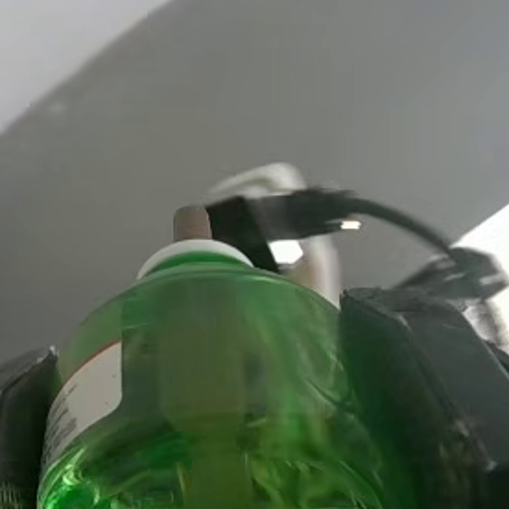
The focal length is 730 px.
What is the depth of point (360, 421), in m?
0.080
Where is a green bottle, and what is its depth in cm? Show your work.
Location: (203, 460)
Edges: (43, 463), (365, 420)
Size in pixels = sqrt((365 - 43)^2 + (463 - 420)^2) = 325 px
Physical size ≈ 3.6 cm
Depth = focal length * physical size / size in pixels = 730 * 3.6 / 325 = 8.1 cm
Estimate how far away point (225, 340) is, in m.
0.085
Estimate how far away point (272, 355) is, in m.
0.083
